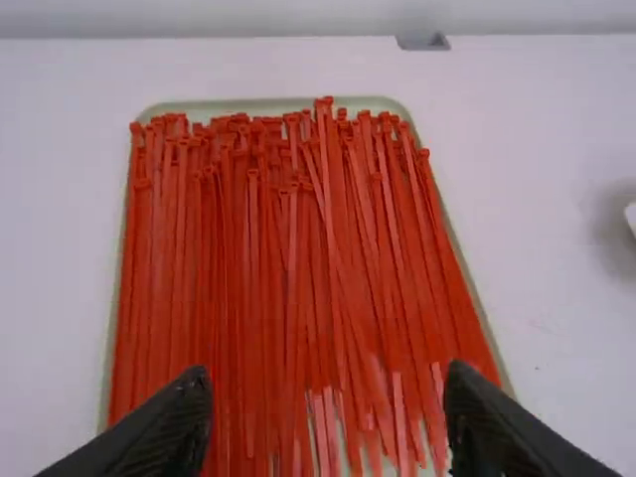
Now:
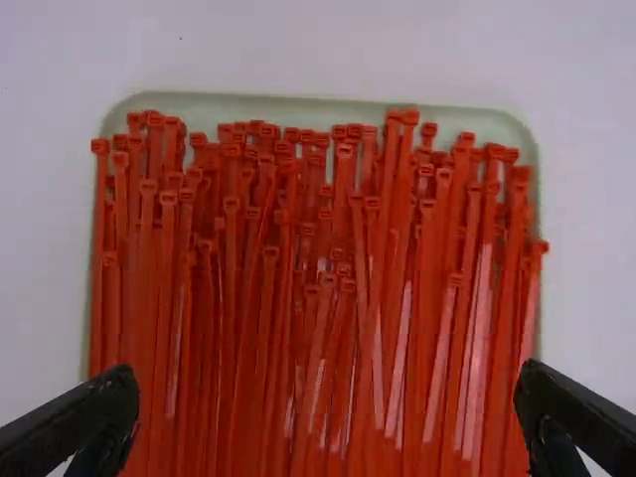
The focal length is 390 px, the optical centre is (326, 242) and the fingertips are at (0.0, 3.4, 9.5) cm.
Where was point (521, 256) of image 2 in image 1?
[415, 162]
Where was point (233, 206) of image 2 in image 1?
[225, 148]
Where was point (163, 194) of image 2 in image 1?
[180, 141]
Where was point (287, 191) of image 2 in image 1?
[259, 140]
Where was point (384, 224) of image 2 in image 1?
[324, 155]
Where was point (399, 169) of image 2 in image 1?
[328, 128]
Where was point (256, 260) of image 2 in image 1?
[244, 177]
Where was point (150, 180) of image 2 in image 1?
[169, 140]
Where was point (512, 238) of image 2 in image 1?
[407, 154]
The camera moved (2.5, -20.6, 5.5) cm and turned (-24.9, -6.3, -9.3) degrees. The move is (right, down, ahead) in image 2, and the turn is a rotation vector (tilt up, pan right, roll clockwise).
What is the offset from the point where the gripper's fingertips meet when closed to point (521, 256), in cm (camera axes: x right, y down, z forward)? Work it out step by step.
In image 1: (415, 162)
Lens distortion: small
With the camera's turn undone = (415, 162) rotated by (24.9, 6.3, 9.3) degrees = (517, -28)
Disparity in y = -28 - 256 = -284 px
Pixels from centre = -28 - 242 = -270 px
Depth = (focal length * move down - pixels from centre * move ahead) / disparity = (390 * (-20.6) - (-270) * 5.5) / (-284) = (-8034 - (-1485)) / (-284) = -6549 / (-284) = 23.1 cm
Right of the camera = (x - centre x) * depth / focal length = (521 - 326) * 23.1 / 390 = 11.6 cm
Down from the camera = (y - centre y) * depth / focal length = (256 - 242) * 23.1 / 390 = 0.8 cm
From the fingertips = (right, down, depth) - fingertips = (11.6, 0.8, 23.1) - (0.0, 3.4, 9.5) = (11.6, -2.6, 13.6) cm
Between the fingers? no
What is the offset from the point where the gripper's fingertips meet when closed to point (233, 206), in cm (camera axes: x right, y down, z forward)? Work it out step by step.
In image 1: (225, 148)
Lens distortion: small
With the camera's turn undone = (225, 148) rotated by (24.9, 6.3, 9.3) degrees = (287, -79)
Disparity in y = -79 - 206 = -285 px
Pixels from centre = -79 - 242 = -321 px
Depth = (focal length * move down - pixels from centre * move ahead) / disparity = (390 * (-20.6) - (-321) * 5.5) / (-285) = (-8034 - (-1765.5)) / (-285) = -6268.5 / (-285) = 22.0 cm
Right of the camera = (x - centre x) * depth / focal length = (233 - 326) * 22.0 / 390 = -5.2 cm
Down from the camera = (y - centre y) * depth / focal length = (206 - 242) * 22.0 / 390 = -2.0 cm
From the fingertips = (right, down, depth) - fingertips = (-5.2, -2.0, 22.0) - (0.0, 3.4, 9.5) = (-5.2, -5.4, 12.5) cm
Between the fingers? no
